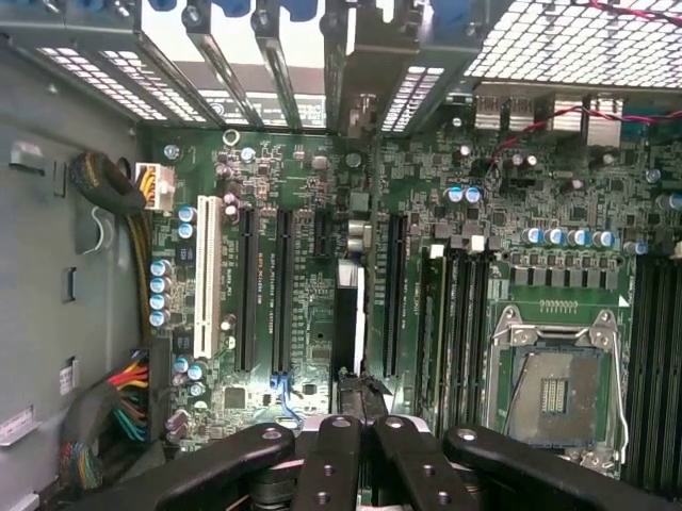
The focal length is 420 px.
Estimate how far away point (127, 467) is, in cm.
18.3
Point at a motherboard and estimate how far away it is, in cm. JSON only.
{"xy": [488, 266], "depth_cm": 23.2}
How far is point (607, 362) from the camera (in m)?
0.239
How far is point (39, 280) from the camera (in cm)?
15.6
